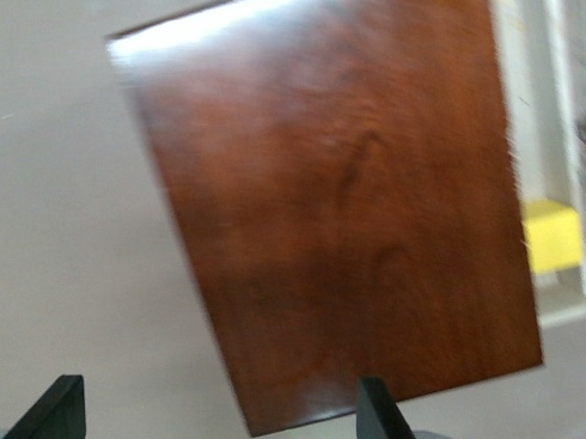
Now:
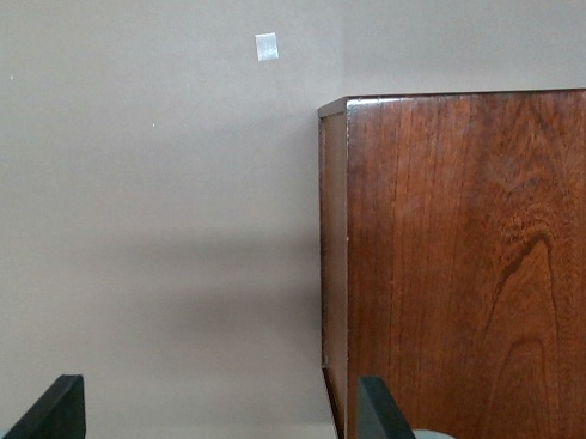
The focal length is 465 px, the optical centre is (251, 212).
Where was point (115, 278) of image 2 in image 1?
[23, 279]
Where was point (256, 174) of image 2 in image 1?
[126, 139]
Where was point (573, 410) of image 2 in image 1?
[459, 312]
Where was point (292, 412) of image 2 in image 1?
hidden
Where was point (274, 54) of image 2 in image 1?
[104, 7]
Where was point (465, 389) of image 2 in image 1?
[339, 316]
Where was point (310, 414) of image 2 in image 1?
hidden
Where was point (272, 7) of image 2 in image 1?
out of view
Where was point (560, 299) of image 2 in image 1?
[412, 198]
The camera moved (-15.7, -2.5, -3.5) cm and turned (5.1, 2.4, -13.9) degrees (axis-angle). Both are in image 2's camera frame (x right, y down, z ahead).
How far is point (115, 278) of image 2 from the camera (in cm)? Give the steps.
In image 1: (23, 279)
Lens distortion: small
Without the rotation = (23, 279) rotated by (-5.1, -2.4, 13.9) degrees = (-19, 262)
Parallax in x = -19 - 115 = -134 px
Pixels from centre = -19 - 251 = -270 px
Depth = (focal length · move right - pixels from centre · move ahead) / parallax = (465 · (-15.7) - (-270) · (-3.5)) / (-134) = (-7300.5 - 945) / (-134) = -8245.5 / (-134) = 61.5 cm
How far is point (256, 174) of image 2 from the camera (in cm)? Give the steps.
In image 1: (126, 139)
Lens distortion: small
Without the rotation = (126, 139) rotated by (-5.1, -2.4, 13.9) degrees = (123, 150)
Parallax in x = 123 - 256 = -133 px
Pixels from centre = 123 - 251 = -128 px
Depth = (focal length · move right - pixels from centre · move ahead) / parallax = (465 · (-15.7) - (-128) · (-3.5)) / (-133) = (-7300.5 - 448) / (-133) = -7748.5 / (-133) = 58.3 cm
